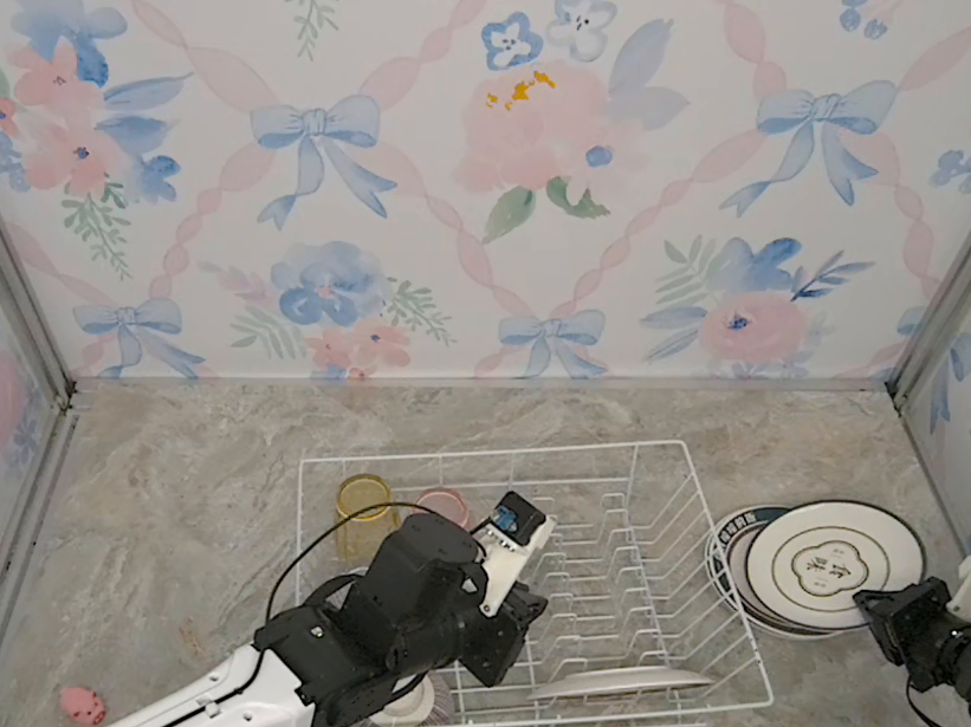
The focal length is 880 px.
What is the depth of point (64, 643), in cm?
97.9
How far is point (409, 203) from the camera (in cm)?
105.6
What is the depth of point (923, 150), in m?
0.998
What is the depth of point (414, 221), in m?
1.074
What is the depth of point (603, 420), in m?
1.197
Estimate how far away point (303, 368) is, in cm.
124.6
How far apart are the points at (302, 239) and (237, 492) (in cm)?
32.6
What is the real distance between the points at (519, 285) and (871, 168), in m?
0.426
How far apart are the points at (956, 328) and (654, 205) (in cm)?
44.0
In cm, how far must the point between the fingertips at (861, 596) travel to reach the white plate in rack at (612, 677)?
31.0
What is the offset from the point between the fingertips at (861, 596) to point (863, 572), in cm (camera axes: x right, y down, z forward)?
1.0, -2.3, 1.4
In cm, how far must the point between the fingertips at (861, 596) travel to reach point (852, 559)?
4.7
